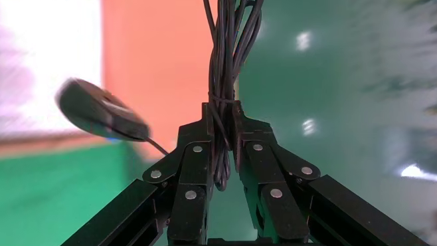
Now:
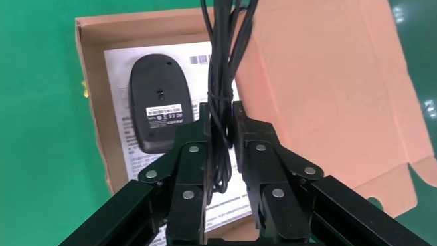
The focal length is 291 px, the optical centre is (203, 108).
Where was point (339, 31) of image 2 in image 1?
[194, 11]
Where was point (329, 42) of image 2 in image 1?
[183, 16]
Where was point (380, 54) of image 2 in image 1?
hidden
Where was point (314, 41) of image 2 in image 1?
[171, 12]
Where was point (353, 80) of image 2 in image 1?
[196, 49]
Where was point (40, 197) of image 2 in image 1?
out of view
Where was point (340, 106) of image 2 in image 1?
[180, 64]
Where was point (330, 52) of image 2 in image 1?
[182, 24]
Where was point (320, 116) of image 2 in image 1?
[162, 66]
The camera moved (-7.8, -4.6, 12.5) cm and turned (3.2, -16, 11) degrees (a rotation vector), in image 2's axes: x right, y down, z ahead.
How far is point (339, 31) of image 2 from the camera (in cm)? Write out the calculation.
In image 1: (194, 11)
Lens distortion: small
Without the rotation = (194, 11) rotated by (-3.2, 16, -11) degrees = (258, 22)
Disparity in x = 258 - 339 = -81 px
Pixels from centre = 258 - 203 = 55 px
Depth = (focal length * move right - pixels from centre * move ahead) / disparity = (291 * (-7.8) - 55 * 12.5) / (-81) = (-2269.8 - 687.5) / (-81) = -2957.3 / (-81) = 36.5 cm
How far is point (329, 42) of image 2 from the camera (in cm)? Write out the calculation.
In image 1: (183, 16)
Lens distortion: small
Without the rotation = (183, 16) rotated by (-3.2, 16, -11) degrees = (249, 30)
Disparity in x = 249 - 329 = -80 px
Pixels from centre = 249 - 203 = 46 px
Depth = (focal length * move right - pixels from centre * move ahead) / disparity = (291 * (-7.8) - 46 * 12.5) / (-80) = (-2269.8 - 575) / (-80) = -2844.8 / (-80) = 35.6 cm
